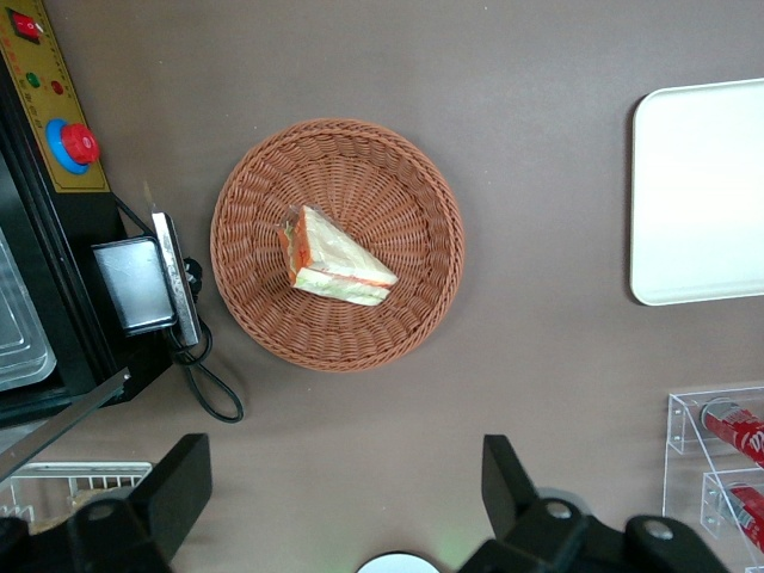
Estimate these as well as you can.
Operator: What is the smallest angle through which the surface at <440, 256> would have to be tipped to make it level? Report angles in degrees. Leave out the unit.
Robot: 62
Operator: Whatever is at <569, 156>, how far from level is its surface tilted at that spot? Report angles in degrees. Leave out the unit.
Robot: 0
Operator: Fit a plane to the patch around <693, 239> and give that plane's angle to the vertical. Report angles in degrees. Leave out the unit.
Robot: 89
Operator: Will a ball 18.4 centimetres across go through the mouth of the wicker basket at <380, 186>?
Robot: Yes.
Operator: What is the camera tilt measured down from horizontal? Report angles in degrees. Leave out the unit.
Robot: 78
